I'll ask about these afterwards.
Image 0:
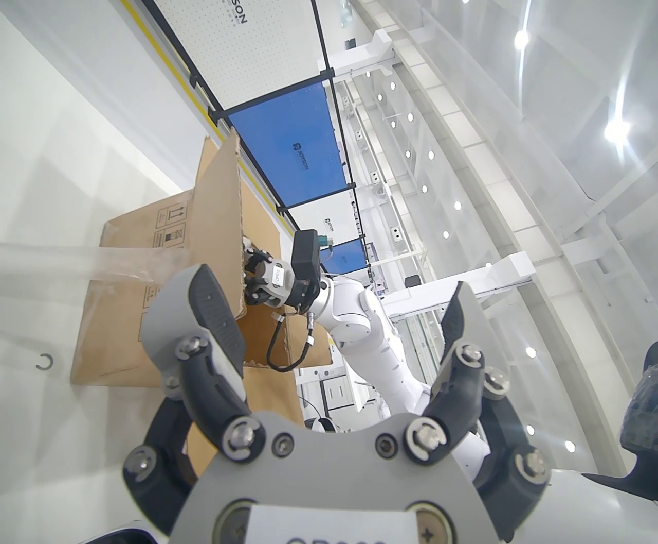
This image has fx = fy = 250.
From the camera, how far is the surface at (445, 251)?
Around 6.35 m.
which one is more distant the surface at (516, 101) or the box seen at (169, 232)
I think the surface at (516, 101).
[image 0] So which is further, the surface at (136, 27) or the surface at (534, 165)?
I think the surface at (534, 165).
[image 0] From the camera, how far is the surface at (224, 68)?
Estimated at 1.91 m.
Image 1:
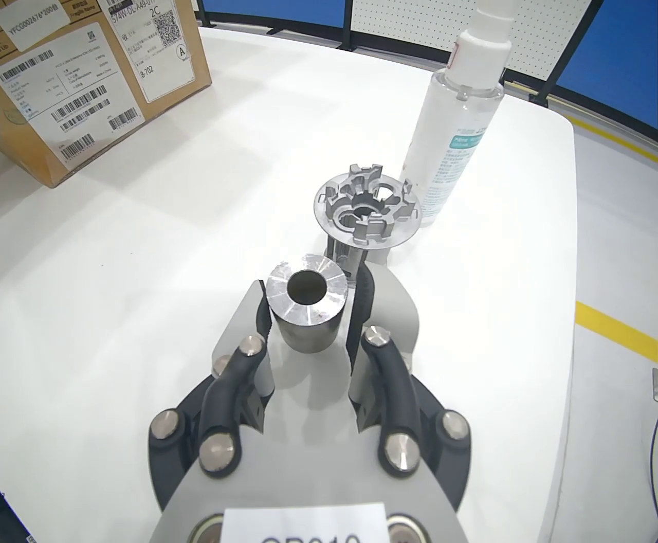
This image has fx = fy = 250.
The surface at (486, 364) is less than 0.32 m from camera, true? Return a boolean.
true
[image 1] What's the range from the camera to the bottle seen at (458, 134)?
Its depth is about 0.13 m.
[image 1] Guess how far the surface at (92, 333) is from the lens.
Estimated at 0.15 m.
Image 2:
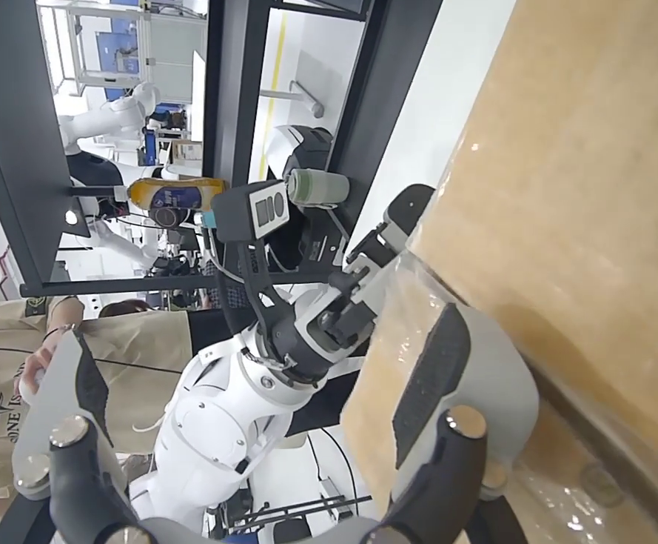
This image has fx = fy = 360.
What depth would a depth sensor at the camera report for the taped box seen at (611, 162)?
Estimated at 0.09 m.
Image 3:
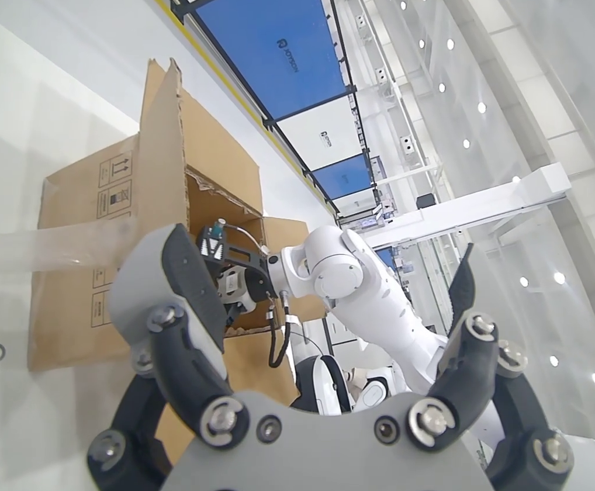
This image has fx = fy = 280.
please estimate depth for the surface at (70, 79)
0.44 m, roughly.
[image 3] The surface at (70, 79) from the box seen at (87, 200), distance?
Roughly 0.27 m.
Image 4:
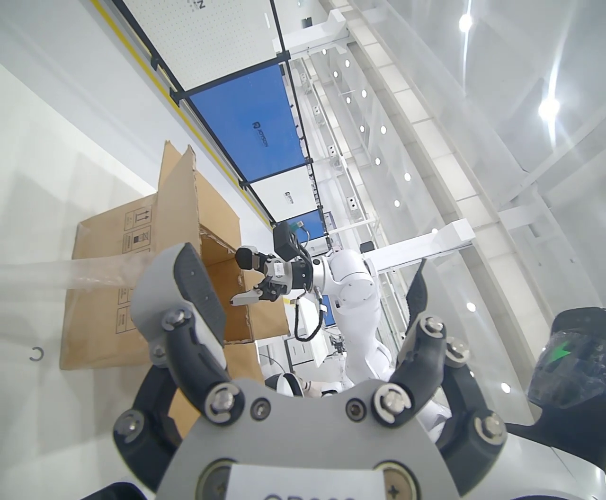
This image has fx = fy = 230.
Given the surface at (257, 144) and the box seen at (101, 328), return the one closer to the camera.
Going with the box seen at (101, 328).
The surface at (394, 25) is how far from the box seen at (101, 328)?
About 7.44 m, straight-line.
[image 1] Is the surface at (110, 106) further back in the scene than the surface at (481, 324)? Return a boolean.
true
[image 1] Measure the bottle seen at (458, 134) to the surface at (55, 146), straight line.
My estimate is 0.32 m.
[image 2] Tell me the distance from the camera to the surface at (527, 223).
It's about 0.11 m away.
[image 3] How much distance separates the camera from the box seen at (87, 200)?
It's roughly 0.33 m from the lens.
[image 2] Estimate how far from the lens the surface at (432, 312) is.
0.14 m from the camera.
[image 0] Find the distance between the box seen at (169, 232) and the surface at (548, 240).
About 5.58 m, straight-line.
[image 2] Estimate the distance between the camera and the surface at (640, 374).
0.08 m.
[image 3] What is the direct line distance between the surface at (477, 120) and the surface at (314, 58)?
4.06 m
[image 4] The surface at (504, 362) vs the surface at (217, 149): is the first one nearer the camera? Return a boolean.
false
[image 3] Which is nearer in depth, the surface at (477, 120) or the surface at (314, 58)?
It's the surface at (314, 58).
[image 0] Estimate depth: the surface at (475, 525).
Roughly 0.05 m.
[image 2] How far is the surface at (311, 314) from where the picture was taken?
Roughly 0.23 m.
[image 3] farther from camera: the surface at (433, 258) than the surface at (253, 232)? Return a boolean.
true
